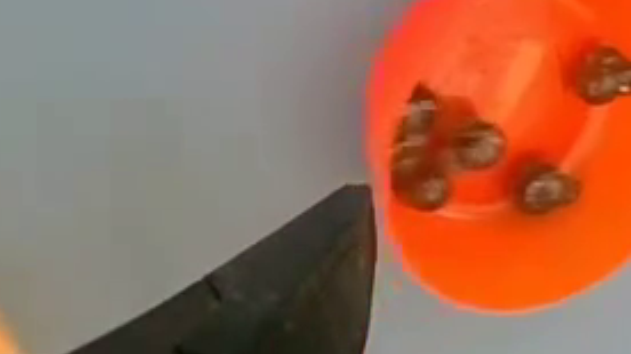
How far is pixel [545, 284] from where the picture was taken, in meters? Close to 0.25 m.
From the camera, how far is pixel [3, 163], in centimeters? 23 cm, roughly.
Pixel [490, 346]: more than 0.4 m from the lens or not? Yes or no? No
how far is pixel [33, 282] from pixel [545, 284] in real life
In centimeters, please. Somewhere around 16 cm.
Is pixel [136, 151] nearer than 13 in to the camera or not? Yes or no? Yes
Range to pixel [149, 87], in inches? Somewhere near 9 in.
